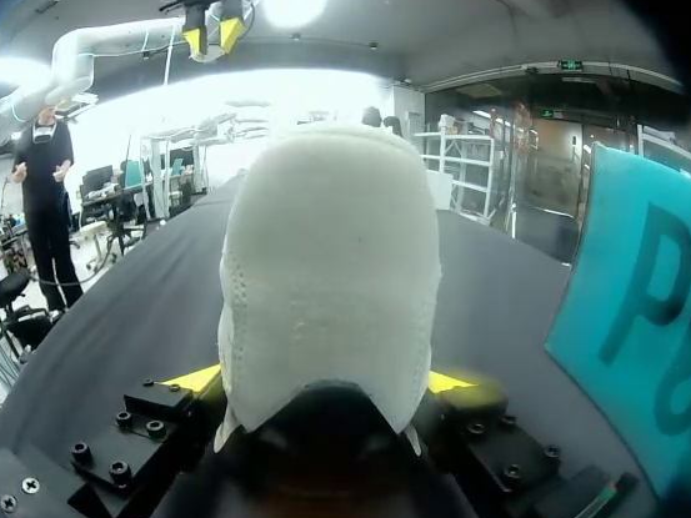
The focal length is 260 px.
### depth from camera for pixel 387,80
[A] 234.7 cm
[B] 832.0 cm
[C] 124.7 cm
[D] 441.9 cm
D

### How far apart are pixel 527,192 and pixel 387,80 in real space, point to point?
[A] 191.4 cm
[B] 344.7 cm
B

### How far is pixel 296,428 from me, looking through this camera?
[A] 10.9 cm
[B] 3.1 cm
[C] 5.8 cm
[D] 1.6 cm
C

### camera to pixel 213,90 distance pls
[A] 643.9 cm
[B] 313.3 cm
B

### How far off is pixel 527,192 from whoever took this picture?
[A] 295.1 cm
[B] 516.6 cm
A

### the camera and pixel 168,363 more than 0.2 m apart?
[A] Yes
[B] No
B

